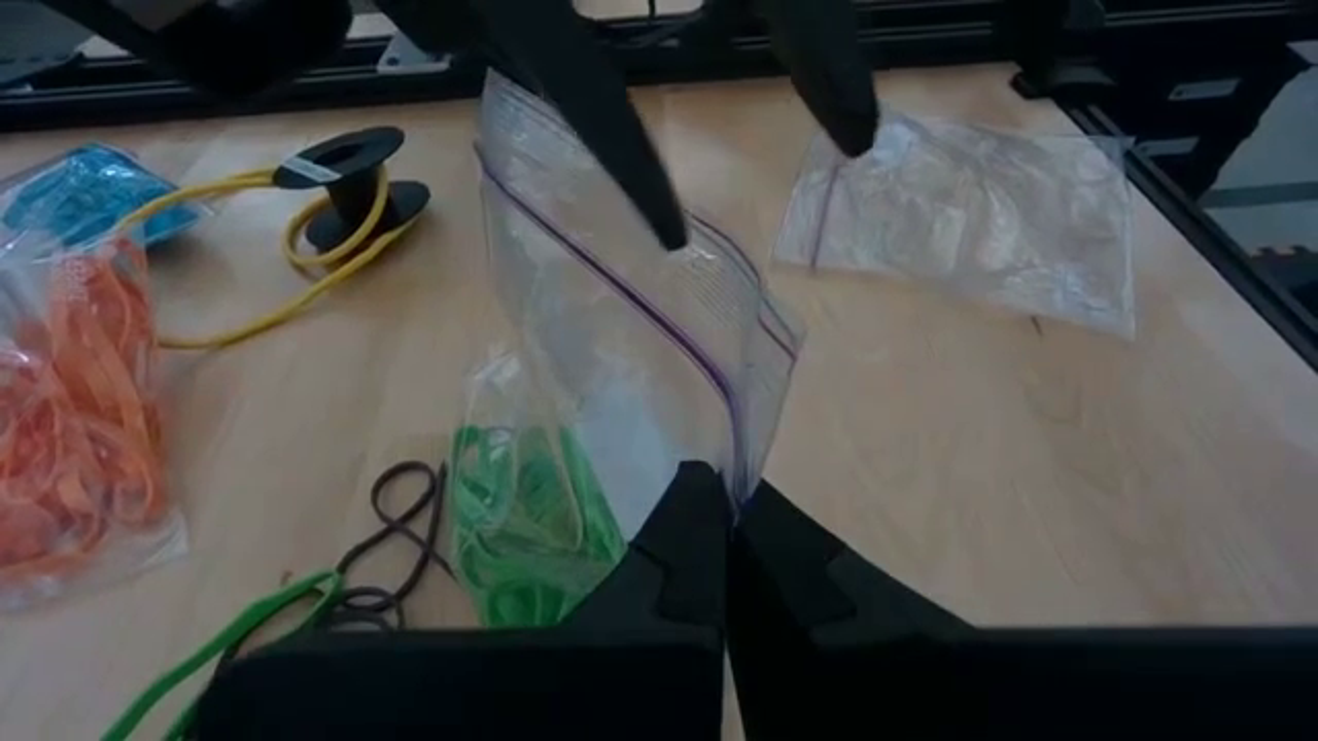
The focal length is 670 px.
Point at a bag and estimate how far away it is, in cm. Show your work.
Position in the image: (973, 208)
Edges: (803, 169), (1129, 240)
Size in pixels = √((1129 − 803)² + (240 − 169)²) = 334 px
True size ≈ 16.3 cm
Depth = focal length × true size ÷ size in pixels = 670 × 16.3 ÷ 334 = 32.7 cm
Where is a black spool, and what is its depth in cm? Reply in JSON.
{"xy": [336, 165], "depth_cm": 32.5}
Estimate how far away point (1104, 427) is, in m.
0.248
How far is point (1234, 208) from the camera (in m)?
1.468
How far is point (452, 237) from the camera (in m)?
0.349
